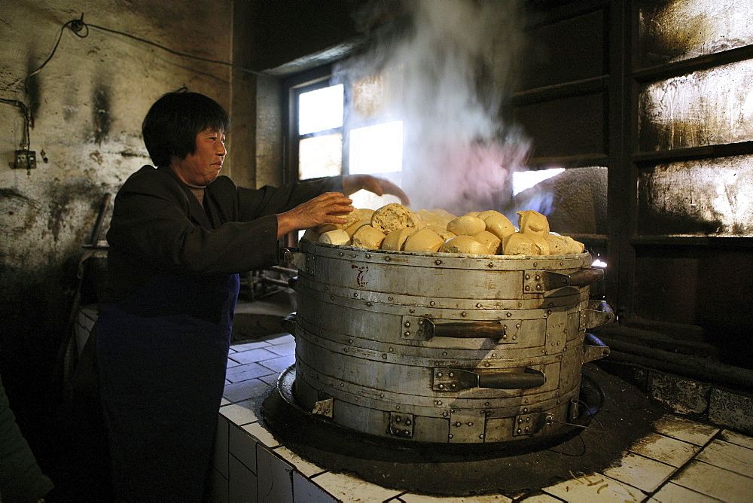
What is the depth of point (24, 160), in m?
5.004
